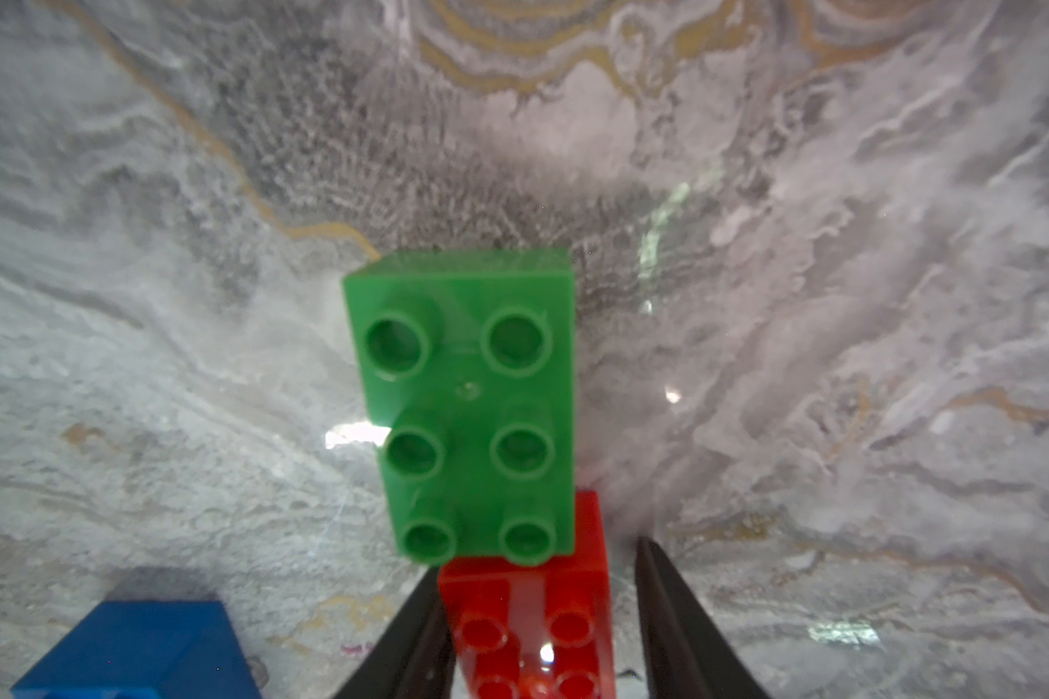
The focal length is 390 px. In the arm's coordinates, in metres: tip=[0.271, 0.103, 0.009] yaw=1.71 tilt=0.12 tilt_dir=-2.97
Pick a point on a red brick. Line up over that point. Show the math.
Red brick: pixel (531, 628)
Going straight down, the gripper lands at: (548, 566)
Error right in the picture ≈ -0.003 m
Error up in the picture ≈ 0.006 m (measured parallel to the ground, though from here the point appears below the landing spot)
Picture right, in the arm's axes = (cos(yaw), sin(yaw)) = (cos(1.71), sin(1.71)) = (-0.139, 0.990)
Picture up, in the arm's axes = (-sin(yaw), cos(yaw)) = (-0.990, -0.139)
Move = error right × picture right + error up × picture up = -0.003 × (-0.139, 0.990) + 0.006 × (-0.990, -0.139) = (-0.006, -0.004) m
Goal = tip + move = (0.271, 0.103) + (-0.006, -0.004) = (0.265, 0.099) m
Distance to move = √((-0.006)² + (-0.004)²) = 0.007 m
Already lined up (within 0.02 m)? 0.007 < 0.02, so yes
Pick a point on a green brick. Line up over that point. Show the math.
Green brick: pixel (464, 394)
Going straight down, the gripper lands at: (548, 566)
Error right in the picture ≈ -0.012 m
Error up in the picture ≈ 0.054 m
Picture right, in the arm's axes = (cos(yaw), sin(yaw)) = (cos(1.71), sin(1.71)) = (-0.139, 0.990)
Picture up, in the arm's axes = (-sin(yaw), cos(yaw)) = (-0.990, -0.139)
Move = error right × picture right + error up × picture up = -0.012 × (-0.139, 0.990) + 0.054 × (-0.990, -0.139) = (-0.052, -0.019) m
Goal = tip + move = (0.271, 0.103) + (-0.052, -0.019) = (0.219, 0.084) m
Distance to move = √((-0.052)² + (-0.019)²) = 0.055 m
Already lined up (within 0.02 m)? 0.055 ≥ 0.02, so no
